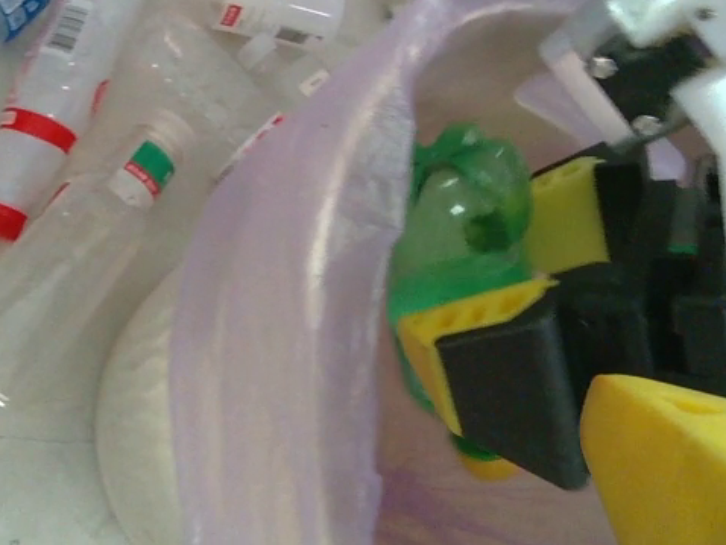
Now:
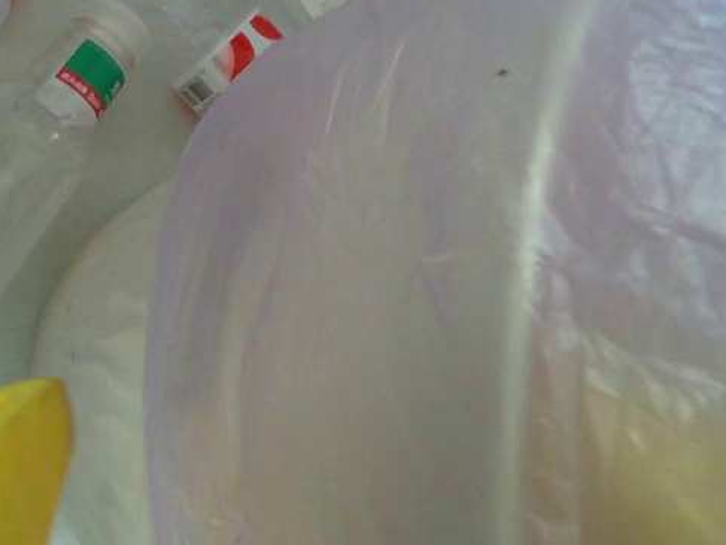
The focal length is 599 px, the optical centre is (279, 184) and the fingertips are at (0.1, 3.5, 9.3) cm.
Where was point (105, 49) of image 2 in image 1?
[160, 147]
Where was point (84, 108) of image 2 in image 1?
[144, 191]
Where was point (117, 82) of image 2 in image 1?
[169, 172]
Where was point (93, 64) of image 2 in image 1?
[151, 158]
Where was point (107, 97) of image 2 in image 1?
[161, 183]
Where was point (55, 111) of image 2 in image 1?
[122, 194]
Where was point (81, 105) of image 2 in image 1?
[141, 189]
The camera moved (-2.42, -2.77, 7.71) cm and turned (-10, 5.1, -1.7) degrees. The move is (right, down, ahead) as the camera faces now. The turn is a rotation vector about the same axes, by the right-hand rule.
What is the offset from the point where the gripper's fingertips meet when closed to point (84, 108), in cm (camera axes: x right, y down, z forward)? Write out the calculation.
In image 1: (144, 191)
Lens distortion: small
With the camera's turn undone = (144, 191) rotated by (10, -5.1, 1.7) degrees = (86, 79)
Disparity in y = 79 − 108 = -29 px
Pixels from centre = 79 − 184 = -105 px
Depth = (focal length × move down − pixels from centre × move ahead) ÷ disparity = (599 × (-2.77) − (-105) × 7.71) ÷ (-29) = (-1659.23 − (-809.55)) ÷ (-29) = -849.68 ÷ (-29) = 29.3 cm
Right of the camera = (x − centre x) × depth ÷ focal length = (84 − 279) × 29.3 ÷ 599 = -9.5 cm
Down from the camera = (y − centre y) × depth ÷ focal length = (108 − 184) × 29.3 ÷ 599 = -3.7 cm
From the fingertips = (right, down, depth) − fingertips = (-9.5, -3.7, 29.3) − (0.1, 3.5, 9.3) = (-9.6, -7.2, 20.0) cm
If I closed now, would that point be between the fingertips? no
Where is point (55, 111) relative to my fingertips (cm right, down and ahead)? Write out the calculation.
In image 1: (122, 194)
Lens distortion: small
With the camera's turn undone = (122, 194) rotated by (10, -5.1, 1.7) degrees = (62, 82)
Disparity in y = 82 − 111 = -29 px
Pixels from centre = 82 − 184 = -102 px
Depth = (focal length × move down − pixels from centre × move ahead) ÷ disparity = (599 × (-2.77) − (-102) × 7.71) ÷ (-29) = (-1659.23 − (-786.42)) ÷ (-29) = -872.81 ÷ (-29) = 30.1 cm
Right of the camera = (x − centre x) × depth ÷ focal length = (55 − 279) × 30.1 ÷ 599 = -11.3 cm
Down from the camera = (y − centre y) × depth ÷ focal length = (111 − 184) × 30.1 ÷ 599 = -3.7 cm
From the fingertips = (right, down, depth) − fingertips = (-11.3, -3.7, 30.1) − (0.1, 3.5, 9.3) = (-11.4, -7.2, 20.8) cm
If I closed now, would that point be between the fingertips? no
